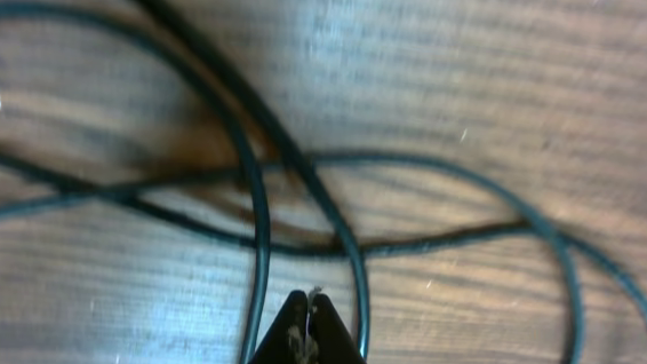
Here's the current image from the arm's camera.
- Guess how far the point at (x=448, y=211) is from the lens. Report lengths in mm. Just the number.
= 131
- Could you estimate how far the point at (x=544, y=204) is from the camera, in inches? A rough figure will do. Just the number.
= 5
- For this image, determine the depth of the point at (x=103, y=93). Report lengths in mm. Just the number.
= 99
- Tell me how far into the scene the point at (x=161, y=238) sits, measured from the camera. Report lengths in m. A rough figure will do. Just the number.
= 0.11
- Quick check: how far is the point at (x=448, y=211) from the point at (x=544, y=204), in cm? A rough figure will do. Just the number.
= 4
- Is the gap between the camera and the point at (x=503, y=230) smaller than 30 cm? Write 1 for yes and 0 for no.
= 1
